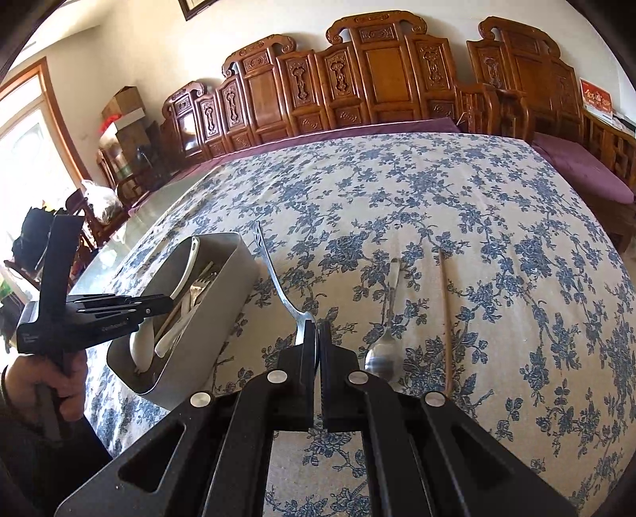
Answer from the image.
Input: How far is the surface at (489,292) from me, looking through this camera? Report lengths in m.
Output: 0.191
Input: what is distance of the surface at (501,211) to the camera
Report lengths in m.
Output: 0.258
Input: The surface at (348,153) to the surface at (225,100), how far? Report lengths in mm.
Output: 1291
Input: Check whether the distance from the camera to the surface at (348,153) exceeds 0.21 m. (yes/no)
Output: yes
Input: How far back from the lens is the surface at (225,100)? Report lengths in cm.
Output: 123.3
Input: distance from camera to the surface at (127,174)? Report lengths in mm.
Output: 1436
